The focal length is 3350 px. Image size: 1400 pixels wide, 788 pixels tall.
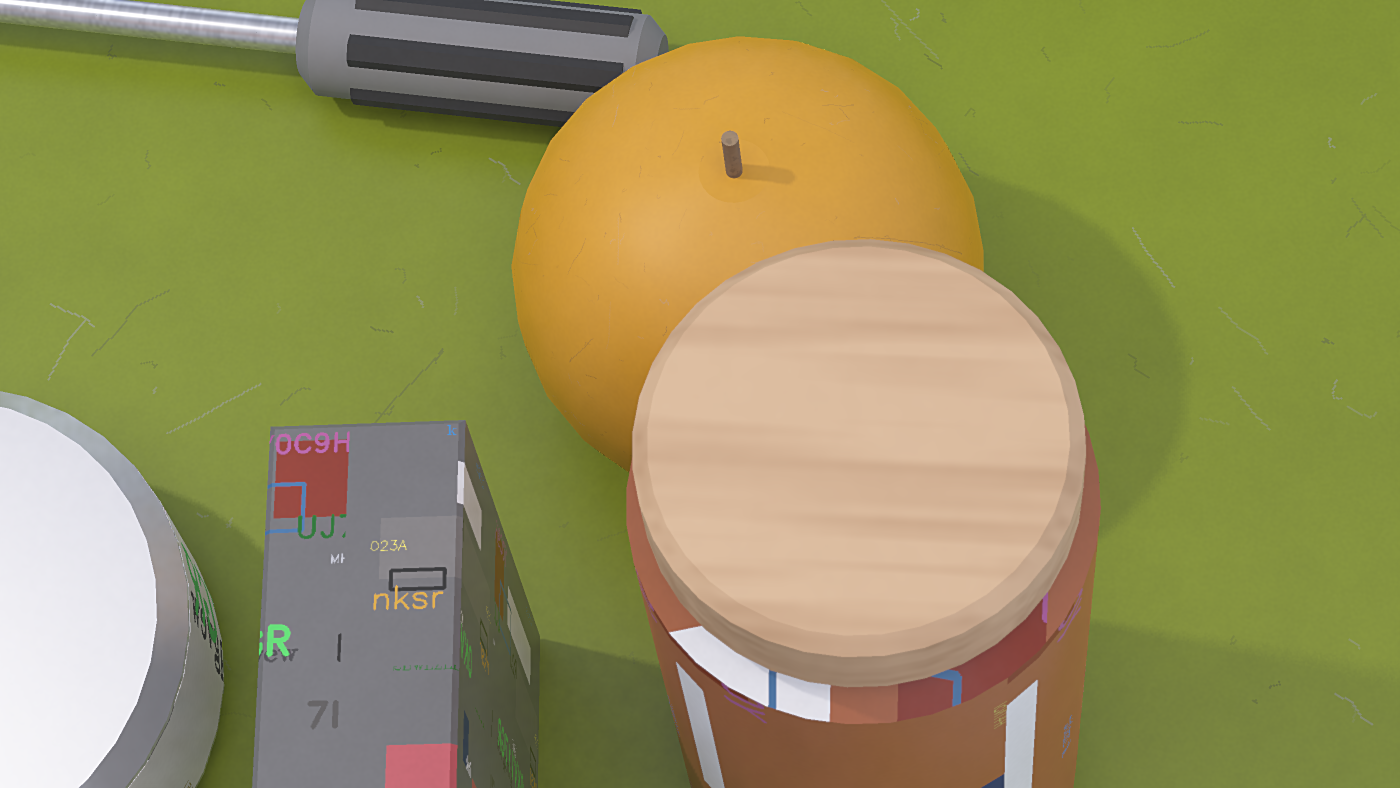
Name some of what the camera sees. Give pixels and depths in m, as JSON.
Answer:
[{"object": "screwdriver", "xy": [405, 47], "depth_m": 0.564}]

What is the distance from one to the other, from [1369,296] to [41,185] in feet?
0.746

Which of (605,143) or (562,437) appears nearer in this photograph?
(605,143)

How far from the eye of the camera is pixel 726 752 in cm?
44.7

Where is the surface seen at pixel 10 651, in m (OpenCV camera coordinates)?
(-0.105, 0.039, 0.508)

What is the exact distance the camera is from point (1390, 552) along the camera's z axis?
536 millimetres

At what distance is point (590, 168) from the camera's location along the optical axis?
504 mm

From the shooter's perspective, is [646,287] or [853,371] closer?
[853,371]

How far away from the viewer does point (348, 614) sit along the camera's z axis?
1.471ft

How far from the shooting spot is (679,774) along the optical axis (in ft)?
1.737

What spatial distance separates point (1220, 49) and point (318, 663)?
8.38 inches

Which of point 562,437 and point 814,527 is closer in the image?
point 814,527

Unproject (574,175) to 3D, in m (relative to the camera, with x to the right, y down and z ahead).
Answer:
(-0.019, -0.033, 0.506)

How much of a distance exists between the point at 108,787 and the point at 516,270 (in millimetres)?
100

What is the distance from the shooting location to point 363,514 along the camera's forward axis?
0.454 meters

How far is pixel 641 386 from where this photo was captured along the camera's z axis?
0.499 meters

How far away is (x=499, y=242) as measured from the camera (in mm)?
570

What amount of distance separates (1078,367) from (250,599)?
0.141m
